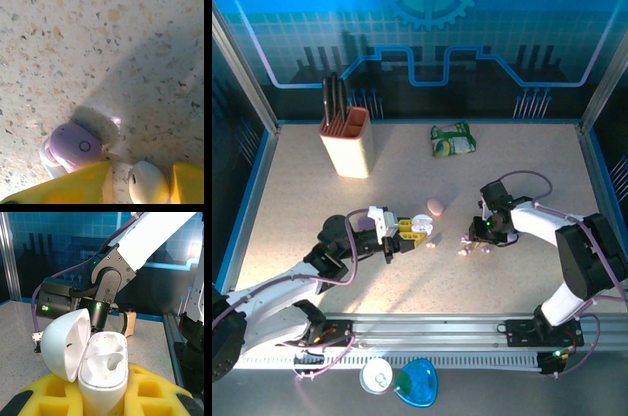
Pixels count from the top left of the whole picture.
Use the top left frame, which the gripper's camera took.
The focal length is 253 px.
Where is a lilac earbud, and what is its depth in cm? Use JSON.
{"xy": [75, 146], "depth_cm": 9.2}
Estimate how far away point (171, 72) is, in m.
0.08
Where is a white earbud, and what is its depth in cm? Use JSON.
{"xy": [148, 183], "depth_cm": 9.2}
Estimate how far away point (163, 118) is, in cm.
9.0
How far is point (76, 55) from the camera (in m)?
0.09
